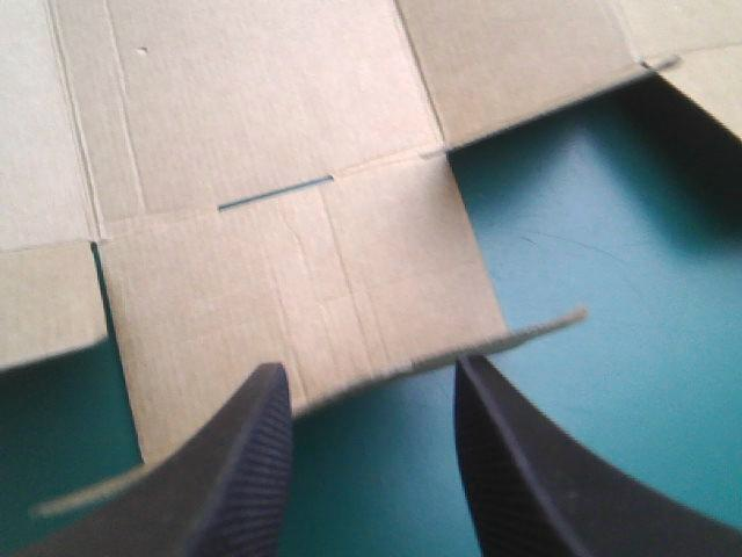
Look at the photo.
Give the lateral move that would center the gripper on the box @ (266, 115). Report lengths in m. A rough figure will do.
0.05m to the left, approximately.

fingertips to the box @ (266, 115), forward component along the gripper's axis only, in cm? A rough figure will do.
20cm forward.

